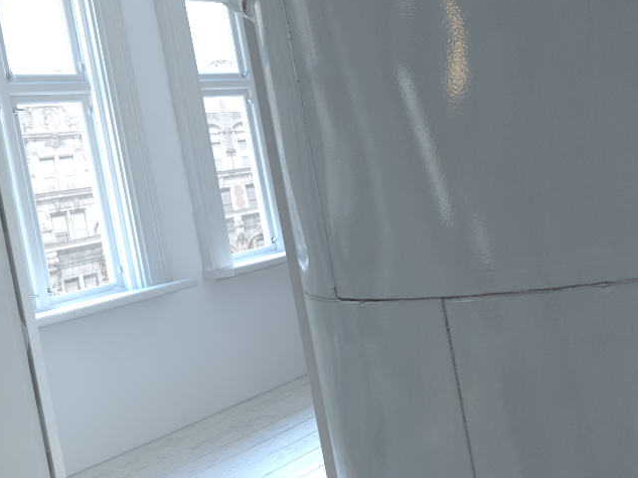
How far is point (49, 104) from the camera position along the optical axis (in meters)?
4.23

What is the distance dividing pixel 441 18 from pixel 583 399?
31 cm

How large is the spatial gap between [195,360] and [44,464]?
6.73ft

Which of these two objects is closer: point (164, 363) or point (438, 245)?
point (438, 245)

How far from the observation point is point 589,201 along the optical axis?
2.15 feet

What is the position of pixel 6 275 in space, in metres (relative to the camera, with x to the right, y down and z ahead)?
(-0.92, 0.11, 2.61)

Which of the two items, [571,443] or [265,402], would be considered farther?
[265,402]

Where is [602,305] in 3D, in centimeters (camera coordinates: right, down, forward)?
(21, 5, 66)

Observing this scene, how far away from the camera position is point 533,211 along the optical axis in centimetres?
67

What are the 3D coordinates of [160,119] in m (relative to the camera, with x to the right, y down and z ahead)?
(-0.84, -0.63, 4.68)

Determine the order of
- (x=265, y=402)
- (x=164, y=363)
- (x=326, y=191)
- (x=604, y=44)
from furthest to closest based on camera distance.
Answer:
(x=265, y=402)
(x=164, y=363)
(x=326, y=191)
(x=604, y=44)

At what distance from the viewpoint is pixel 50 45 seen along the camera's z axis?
4.28 metres

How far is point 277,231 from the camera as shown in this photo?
5365 millimetres

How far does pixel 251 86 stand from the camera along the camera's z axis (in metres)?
5.32

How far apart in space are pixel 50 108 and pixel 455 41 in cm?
385

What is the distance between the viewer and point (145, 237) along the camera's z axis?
443cm

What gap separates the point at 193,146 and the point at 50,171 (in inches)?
33.1

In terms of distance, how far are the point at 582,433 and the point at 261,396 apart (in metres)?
4.38

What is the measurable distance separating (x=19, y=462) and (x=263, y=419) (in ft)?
6.54

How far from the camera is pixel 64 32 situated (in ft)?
14.3

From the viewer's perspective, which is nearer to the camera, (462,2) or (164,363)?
(462,2)

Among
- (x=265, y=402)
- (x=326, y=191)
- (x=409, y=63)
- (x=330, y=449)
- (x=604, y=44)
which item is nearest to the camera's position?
(x=604, y=44)

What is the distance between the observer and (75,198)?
4301 millimetres
